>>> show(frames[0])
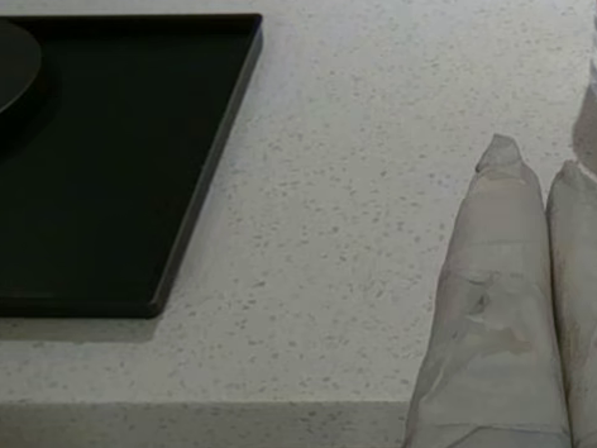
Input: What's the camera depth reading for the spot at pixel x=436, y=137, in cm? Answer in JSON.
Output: {"estimate_cm": 45.1}
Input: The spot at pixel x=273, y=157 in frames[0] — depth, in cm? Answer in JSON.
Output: {"estimate_cm": 46.2}
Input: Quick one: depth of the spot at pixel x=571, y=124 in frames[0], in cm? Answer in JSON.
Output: {"estimate_cm": 43.9}
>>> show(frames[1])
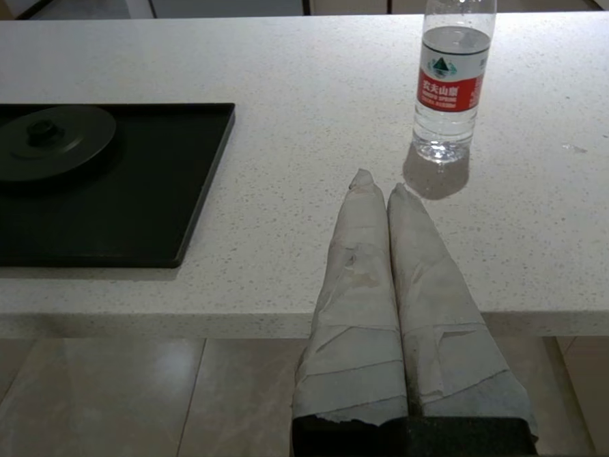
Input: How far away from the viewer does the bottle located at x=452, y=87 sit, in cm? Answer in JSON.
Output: {"estimate_cm": 38.7}
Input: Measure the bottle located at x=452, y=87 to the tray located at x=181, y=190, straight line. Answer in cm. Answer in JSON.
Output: {"estimate_cm": 27.8}
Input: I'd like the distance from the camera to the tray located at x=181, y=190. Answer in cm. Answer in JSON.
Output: {"estimate_cm": 44.8}
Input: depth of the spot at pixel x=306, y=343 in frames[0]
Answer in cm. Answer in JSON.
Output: {"estimate_cm": 36.5}
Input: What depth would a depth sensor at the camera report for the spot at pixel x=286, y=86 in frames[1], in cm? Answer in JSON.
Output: {"estimate_cm": 58.5}
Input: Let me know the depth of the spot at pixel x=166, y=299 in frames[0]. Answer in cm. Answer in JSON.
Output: {"estimate_cm": 39.9}
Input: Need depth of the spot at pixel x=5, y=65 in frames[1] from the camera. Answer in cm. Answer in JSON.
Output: {"estimate_cm": 69.0}
